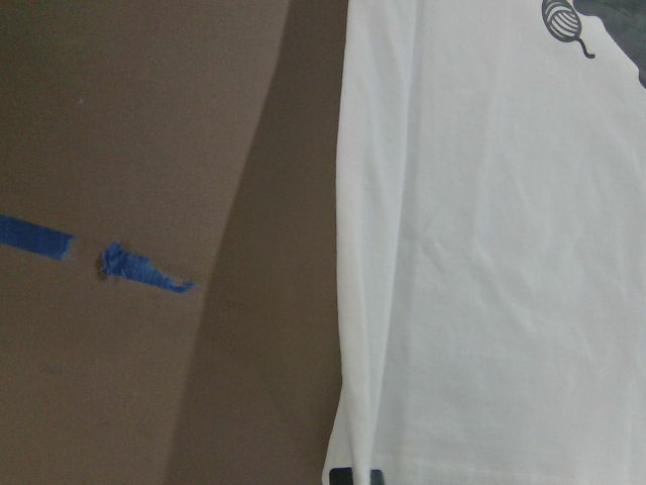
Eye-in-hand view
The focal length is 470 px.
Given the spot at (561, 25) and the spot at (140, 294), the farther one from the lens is the spot at (561, 25).
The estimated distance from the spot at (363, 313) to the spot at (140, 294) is 8.9 cm.
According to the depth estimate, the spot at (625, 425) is 27.5 cm from the camera.
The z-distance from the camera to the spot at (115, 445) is 17.9 cm.
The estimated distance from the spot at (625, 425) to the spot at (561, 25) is 24.2 cm.
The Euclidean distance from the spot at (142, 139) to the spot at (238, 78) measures 5.1 cm.
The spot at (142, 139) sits 19.2 cm from the camera.
